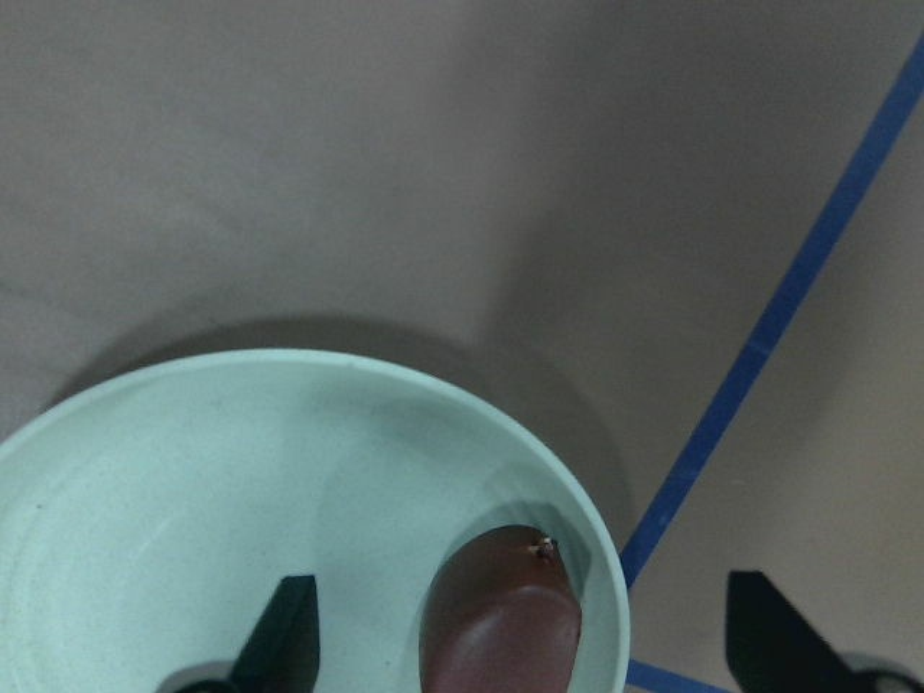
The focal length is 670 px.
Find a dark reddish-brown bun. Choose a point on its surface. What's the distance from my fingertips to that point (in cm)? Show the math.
Where the fingertips would meet: pixel (517, 588), depth: about 16.0 cm
Dark reddish-brown bun: pixel (501, 621), depth: about 17.7 cm
Forward = object depth - fingertip depth = 17.7 - 16.0 = 1.7 cm
Right of the fingertips: about -0.3 cm
Down from the fingertips: about 1.5 cm
Distance = sqrt(forward^2 + right^2 + down^2) = sqrt(1.7^2 + (-0.3)^2 + 1.5^2) = 2.3 cm
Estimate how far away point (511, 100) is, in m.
0.177
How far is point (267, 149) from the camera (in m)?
0.172
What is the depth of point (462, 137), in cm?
17.8
